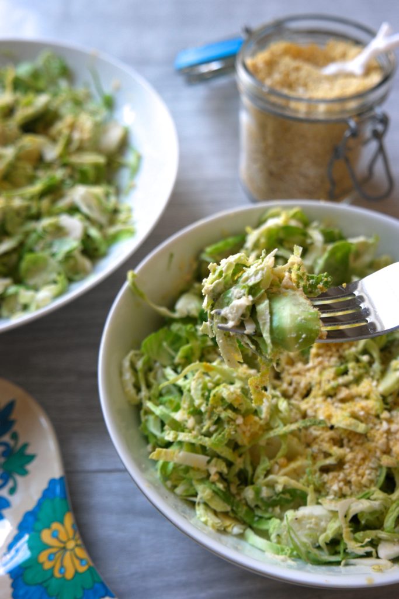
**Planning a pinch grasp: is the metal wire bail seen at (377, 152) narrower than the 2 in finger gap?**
Yep

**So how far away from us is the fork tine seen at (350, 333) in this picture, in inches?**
~13.5 in

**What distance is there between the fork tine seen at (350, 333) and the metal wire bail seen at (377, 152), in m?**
~0.163 m

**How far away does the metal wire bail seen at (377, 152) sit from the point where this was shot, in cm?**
~47.0 cm

